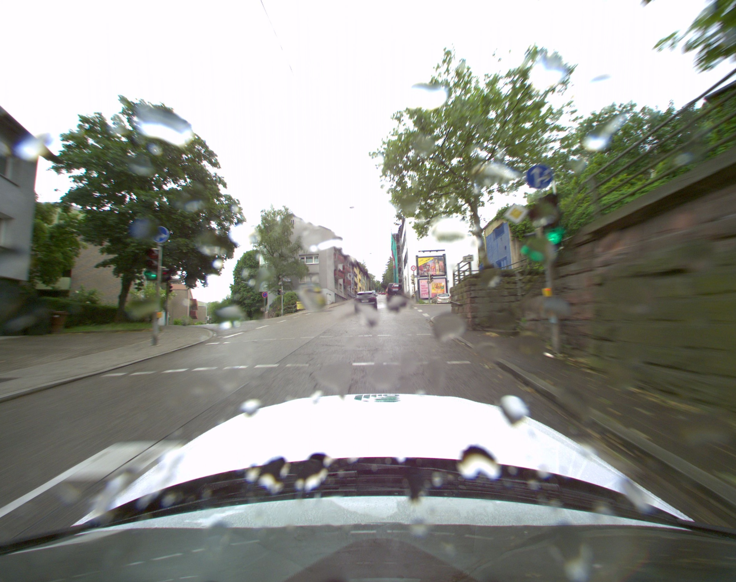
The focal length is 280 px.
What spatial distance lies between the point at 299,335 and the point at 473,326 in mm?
6532

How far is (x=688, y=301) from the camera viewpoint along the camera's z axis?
3.28 m

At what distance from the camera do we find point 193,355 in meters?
8.01

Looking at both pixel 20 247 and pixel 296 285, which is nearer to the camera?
pixel 20 247

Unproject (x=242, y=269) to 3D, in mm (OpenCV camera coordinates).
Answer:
(-28455, -4324, 59983)

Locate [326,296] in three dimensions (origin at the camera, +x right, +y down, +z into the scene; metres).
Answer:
(-6.77, 1.01, 39.99)

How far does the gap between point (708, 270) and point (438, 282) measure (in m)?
35.2

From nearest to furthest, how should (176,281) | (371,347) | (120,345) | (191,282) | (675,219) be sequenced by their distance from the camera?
(675,219) → (371,347) → (120,345) → (191,282) → (176,281)

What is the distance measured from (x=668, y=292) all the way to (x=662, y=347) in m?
0.70

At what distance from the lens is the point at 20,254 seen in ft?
37.4

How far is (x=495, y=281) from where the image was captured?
960cm

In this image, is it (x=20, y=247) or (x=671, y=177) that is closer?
(x=671, y=177)

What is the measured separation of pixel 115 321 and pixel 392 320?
1593 centimetres

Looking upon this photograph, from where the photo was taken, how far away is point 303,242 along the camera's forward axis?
123 ft

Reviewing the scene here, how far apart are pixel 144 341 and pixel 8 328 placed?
5.79 metres

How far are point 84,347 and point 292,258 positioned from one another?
3237 cm

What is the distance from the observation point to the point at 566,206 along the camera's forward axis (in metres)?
5.95

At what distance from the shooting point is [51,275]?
827 inches

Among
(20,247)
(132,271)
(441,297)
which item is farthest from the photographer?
(441,297)

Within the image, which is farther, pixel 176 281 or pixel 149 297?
pixel 176 281

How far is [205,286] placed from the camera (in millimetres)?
20116

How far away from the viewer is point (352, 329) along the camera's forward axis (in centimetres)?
1140

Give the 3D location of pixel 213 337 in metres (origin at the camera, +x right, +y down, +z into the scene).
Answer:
(-7.10, 2.11, 12.29)
